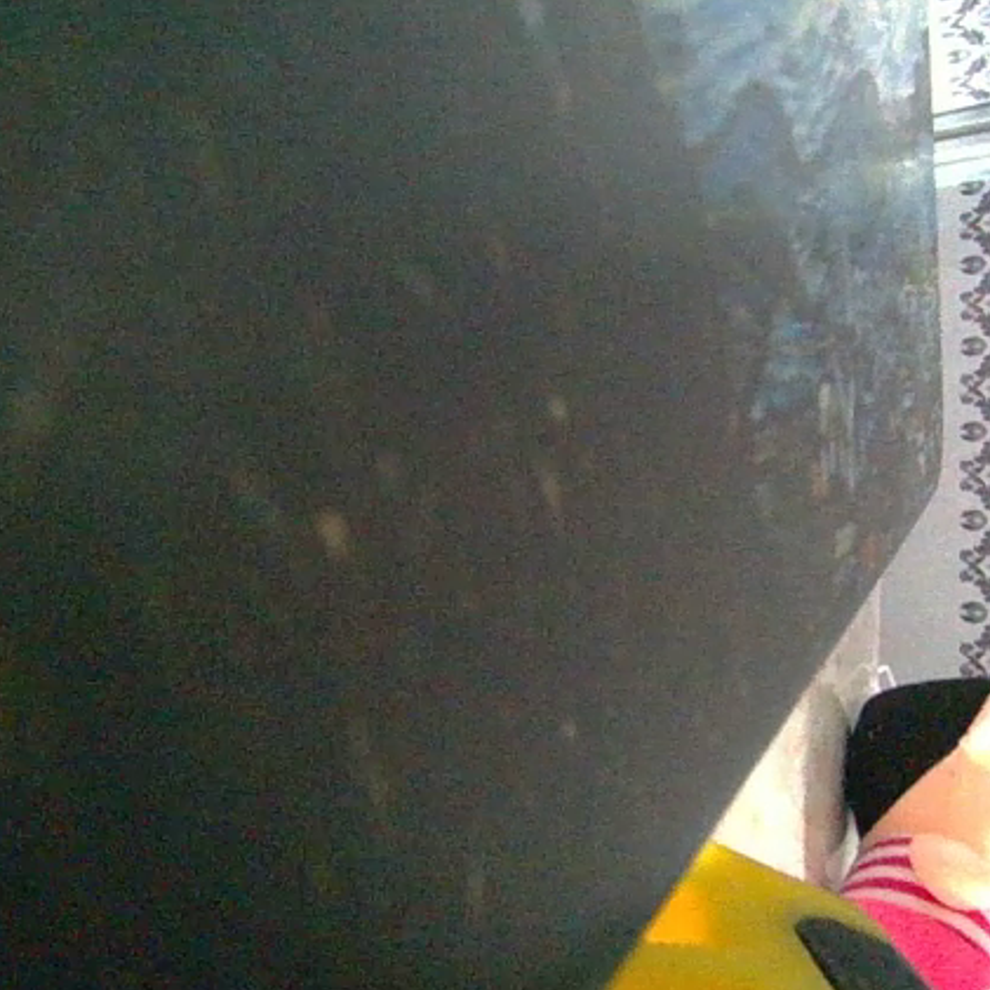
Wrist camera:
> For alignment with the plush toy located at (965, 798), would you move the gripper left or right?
Right
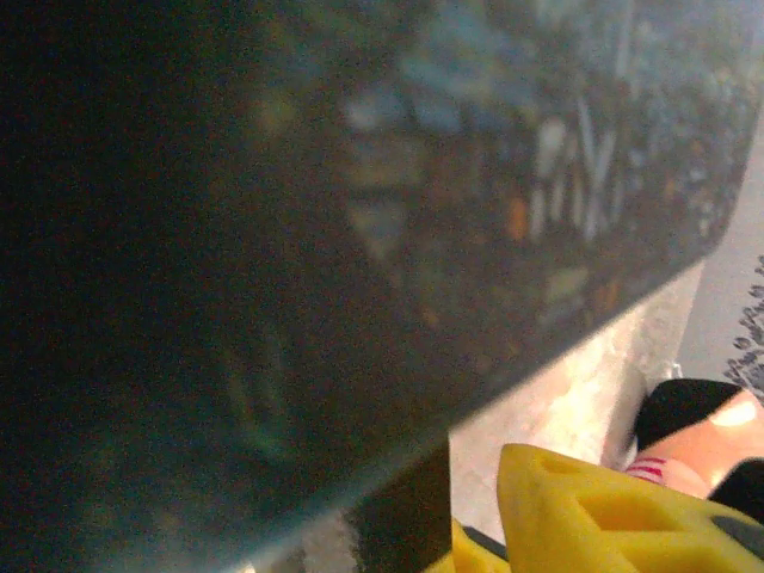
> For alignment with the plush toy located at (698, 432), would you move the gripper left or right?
Right
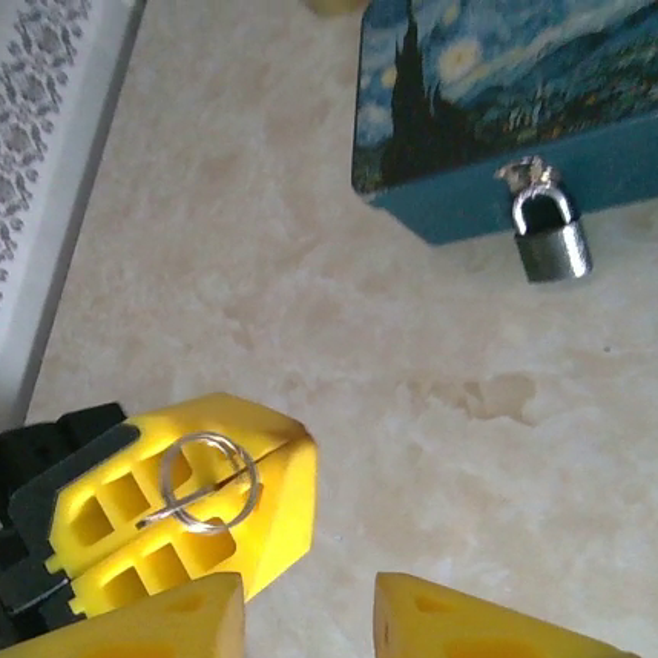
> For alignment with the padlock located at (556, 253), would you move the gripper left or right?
Right
